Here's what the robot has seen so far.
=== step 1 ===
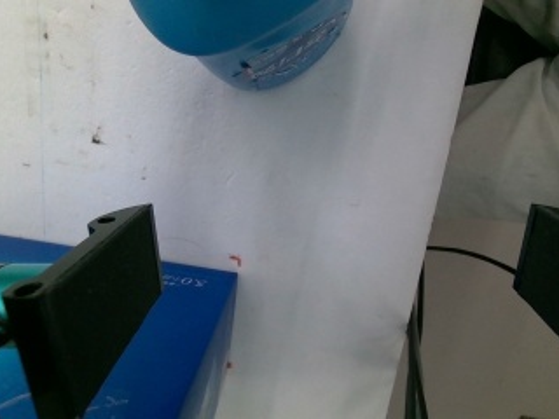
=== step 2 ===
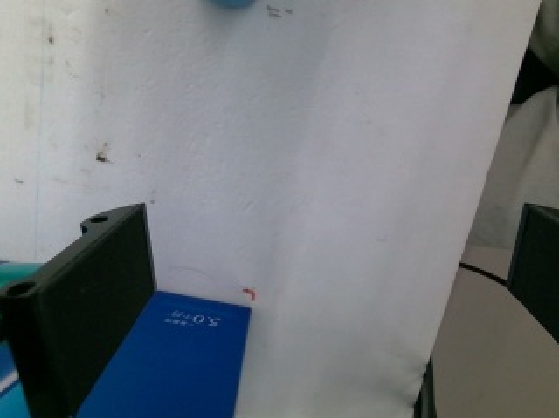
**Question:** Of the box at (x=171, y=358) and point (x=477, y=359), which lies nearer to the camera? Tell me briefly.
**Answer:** The box at (x=171, y=358) is nearer the lens.

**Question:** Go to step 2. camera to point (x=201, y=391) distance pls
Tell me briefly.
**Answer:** The camera is 191 mm from point (x=201, y=391).

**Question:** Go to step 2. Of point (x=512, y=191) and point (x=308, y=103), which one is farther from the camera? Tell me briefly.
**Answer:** Point (x=512, y=191) is the farther one.

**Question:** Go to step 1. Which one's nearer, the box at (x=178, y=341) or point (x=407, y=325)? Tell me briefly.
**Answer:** The box at (x=178, y=341) is the nearer one.

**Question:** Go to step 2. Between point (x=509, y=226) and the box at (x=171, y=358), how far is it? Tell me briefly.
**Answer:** Looks like 353 mm.

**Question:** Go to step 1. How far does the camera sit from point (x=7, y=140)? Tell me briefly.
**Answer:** Looks like 291 mm.

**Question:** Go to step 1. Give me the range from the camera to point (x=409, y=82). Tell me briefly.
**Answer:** Roughly 261 mm.

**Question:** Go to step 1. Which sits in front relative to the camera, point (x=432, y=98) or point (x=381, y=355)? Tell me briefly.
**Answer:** Looks like point (x=432, y=98).

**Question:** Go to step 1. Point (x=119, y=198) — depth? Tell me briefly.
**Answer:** Point (x=119, y=198) sits about 295 mm away.

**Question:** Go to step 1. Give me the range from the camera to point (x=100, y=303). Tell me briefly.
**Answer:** It's 77 mm away.

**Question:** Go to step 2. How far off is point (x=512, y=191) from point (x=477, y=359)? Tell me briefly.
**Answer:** roughly 834 mm

